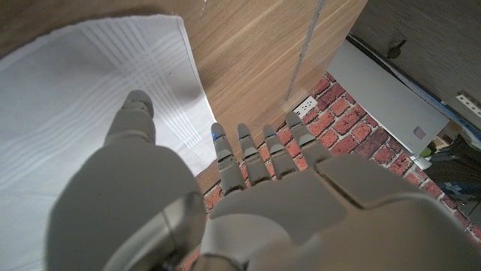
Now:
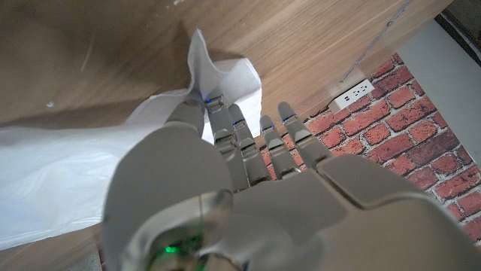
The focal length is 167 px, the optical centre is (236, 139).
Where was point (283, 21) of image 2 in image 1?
[212, 60]
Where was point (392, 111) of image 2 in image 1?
[336, 118]
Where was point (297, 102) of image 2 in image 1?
[252, 120]
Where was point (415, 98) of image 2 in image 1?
[350, 106]
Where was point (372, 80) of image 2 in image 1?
[316, 96]
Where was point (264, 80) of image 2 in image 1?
[212, 103]
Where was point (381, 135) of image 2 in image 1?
[331, 140]
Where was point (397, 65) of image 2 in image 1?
[331, 83]
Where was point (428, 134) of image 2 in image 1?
[366, 133]
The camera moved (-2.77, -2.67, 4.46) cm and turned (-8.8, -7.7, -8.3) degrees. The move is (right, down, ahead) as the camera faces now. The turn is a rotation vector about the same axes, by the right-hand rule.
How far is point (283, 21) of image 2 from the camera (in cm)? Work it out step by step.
Match in image 1: (212, 60)
Lens distortion: small, but non-square pixels can throw off triangulation
Depth by eye ≈ 14.2 cm
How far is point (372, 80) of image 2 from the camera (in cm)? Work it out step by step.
Match in image 1: (316, 96)
Lens distortion: small, but non-square pixels can throw off triangulation
Depth by eye ≈ 70.4 cm
